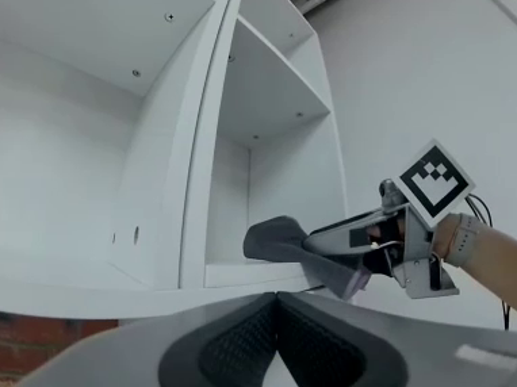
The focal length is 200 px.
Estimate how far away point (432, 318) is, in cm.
46.5
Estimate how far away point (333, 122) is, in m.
0.404
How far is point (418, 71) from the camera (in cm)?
64.1
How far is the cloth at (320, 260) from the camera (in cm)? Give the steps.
Real size ≈ 16.4 cm
Edges: (250, 228), (367, 281)
Apparent size = √((367 − 250)² + (281 − 228)²) = 128 px
Distance from the camera = focal length × real size ÷ apparent size = 200 × 16.4 ÷ 128 = 25.6 cm
